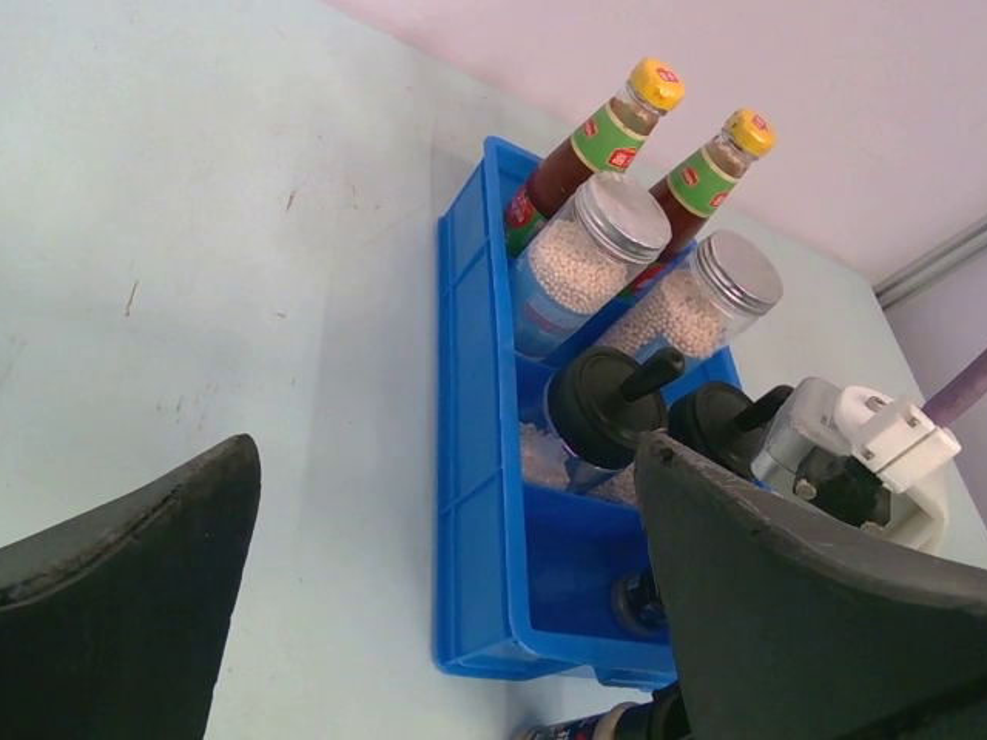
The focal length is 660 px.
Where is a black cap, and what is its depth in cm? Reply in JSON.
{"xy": [606, 407], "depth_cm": 33.2}
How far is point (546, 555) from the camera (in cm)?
40.4
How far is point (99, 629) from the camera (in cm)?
8.1
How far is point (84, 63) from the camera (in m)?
0.434
